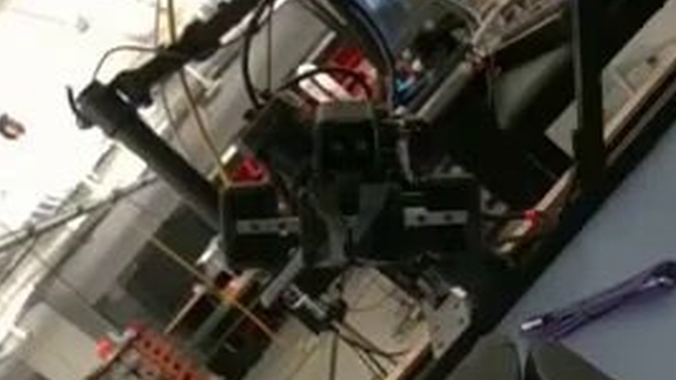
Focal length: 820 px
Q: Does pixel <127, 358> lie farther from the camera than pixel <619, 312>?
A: yes
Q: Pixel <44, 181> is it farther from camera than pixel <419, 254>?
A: yes
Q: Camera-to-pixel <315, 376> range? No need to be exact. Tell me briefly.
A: 4.0 meters from the camera.
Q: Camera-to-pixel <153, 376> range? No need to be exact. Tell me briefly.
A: That's 4.2 meters.
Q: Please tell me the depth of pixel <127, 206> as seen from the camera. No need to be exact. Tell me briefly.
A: Somewhere near 4.5 meters.
